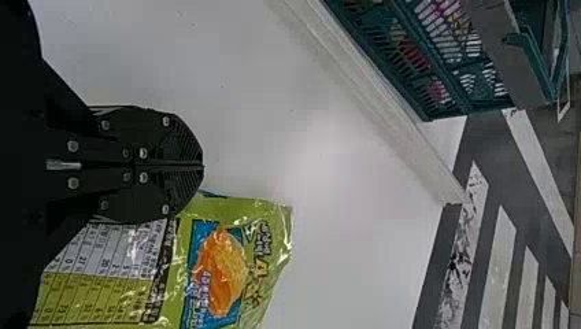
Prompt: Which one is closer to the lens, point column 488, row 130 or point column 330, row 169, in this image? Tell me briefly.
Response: Looks like point column 330, row 169.

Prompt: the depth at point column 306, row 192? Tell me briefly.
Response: 311 mm.

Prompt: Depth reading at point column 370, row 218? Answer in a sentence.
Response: It's roughly 377 mm from the lens.

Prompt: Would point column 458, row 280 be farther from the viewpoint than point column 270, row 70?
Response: Yes

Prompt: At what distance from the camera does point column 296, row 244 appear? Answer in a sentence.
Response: Its depth is about 300 mm.

